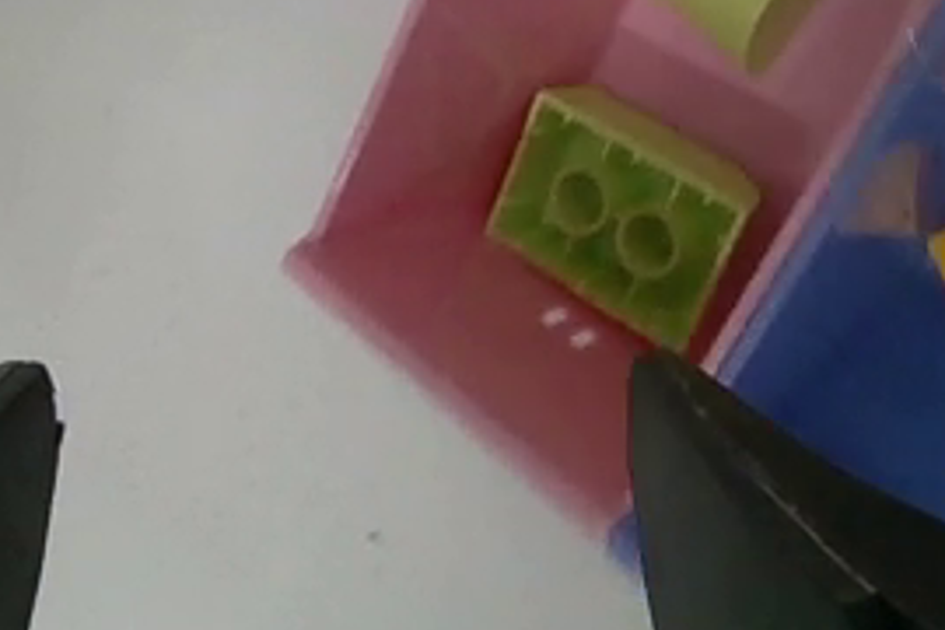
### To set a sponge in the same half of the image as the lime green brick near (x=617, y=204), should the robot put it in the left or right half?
Right

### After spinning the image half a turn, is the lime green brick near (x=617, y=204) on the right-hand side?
No

